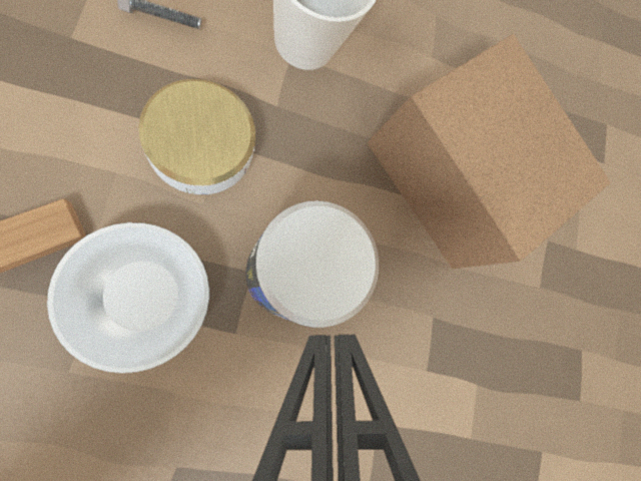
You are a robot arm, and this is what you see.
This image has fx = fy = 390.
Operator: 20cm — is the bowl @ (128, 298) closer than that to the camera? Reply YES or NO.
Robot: NO
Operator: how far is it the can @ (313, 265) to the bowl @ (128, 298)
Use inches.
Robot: 6.3in
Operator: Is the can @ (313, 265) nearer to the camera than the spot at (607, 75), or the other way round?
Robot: The can @ (313, 265)
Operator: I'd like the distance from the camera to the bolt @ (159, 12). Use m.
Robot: 0.323m
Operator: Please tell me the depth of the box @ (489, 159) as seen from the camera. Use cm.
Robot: 28.7cm
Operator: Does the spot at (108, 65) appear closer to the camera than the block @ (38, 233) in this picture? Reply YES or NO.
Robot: NO
